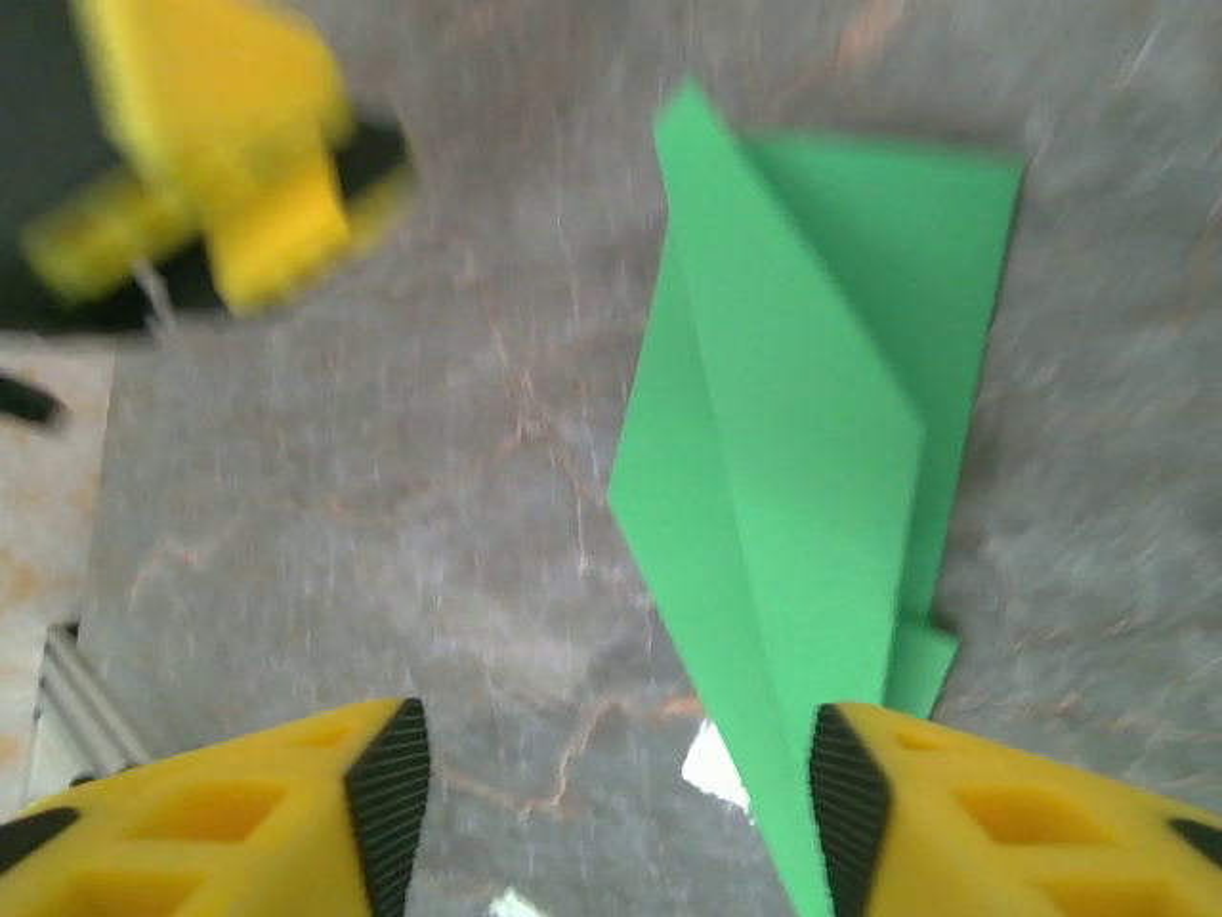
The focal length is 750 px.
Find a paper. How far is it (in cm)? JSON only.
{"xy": [787, 472], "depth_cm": 16.2}
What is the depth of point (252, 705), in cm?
37.1
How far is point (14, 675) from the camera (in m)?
0.598
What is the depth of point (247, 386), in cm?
39.6
